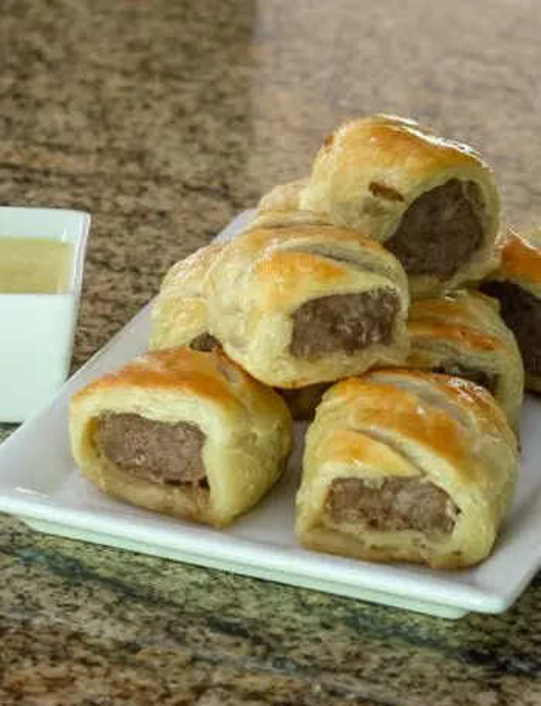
the puff pastry roll at (x=407, y=470) observed depth (mm) = 563
the browned sausage filling at (x=390, y=505) z distance from camera (mm) = 568
the puff pastry roll at (x=407, y=470) width, estimated (mm) = 46
the sausage roll at (x=181, y=434) real width (mm) = 40
